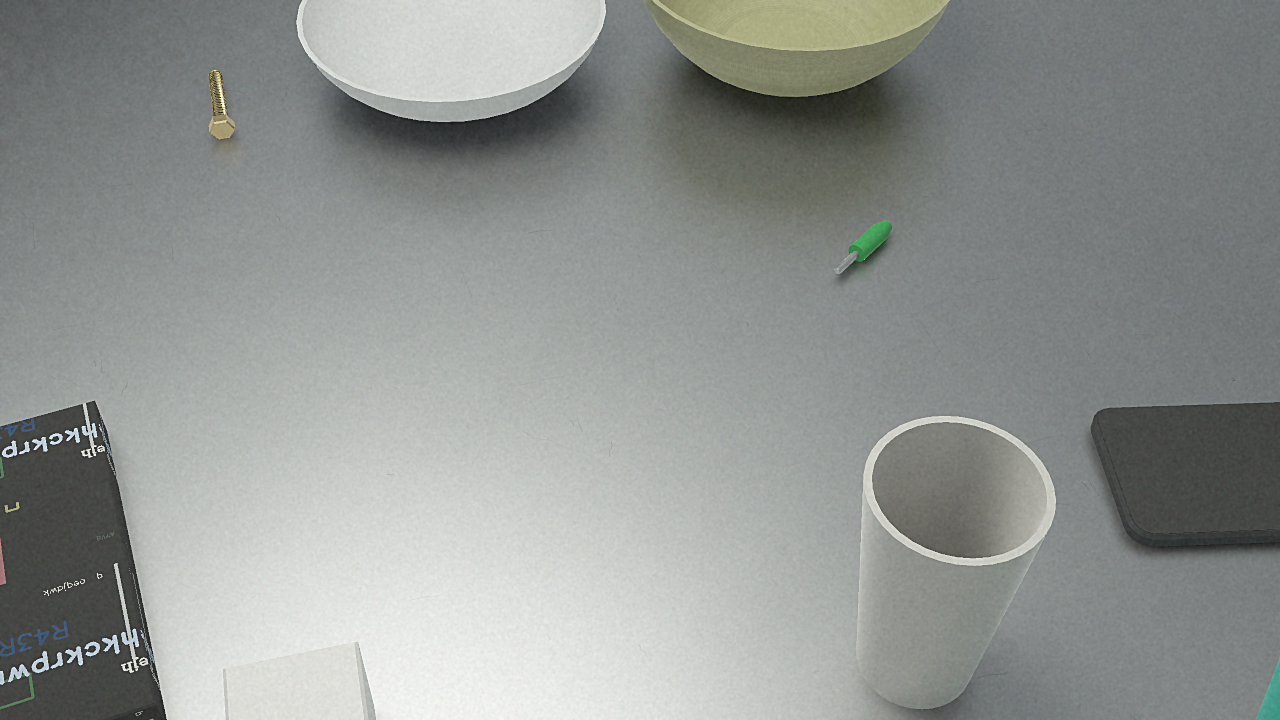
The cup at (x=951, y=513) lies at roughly 56 centimetres from the camera.
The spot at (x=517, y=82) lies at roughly 85 centimetres from the camera.
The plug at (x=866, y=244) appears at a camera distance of 75 centimetres.
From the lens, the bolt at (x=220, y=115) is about 81 centimetres away.
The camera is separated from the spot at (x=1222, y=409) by 67 centimetres.
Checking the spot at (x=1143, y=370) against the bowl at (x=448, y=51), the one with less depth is the spot at (x=1143, y=370).
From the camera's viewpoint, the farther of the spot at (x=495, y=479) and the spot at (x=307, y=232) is the spot at (x=307, y=232).
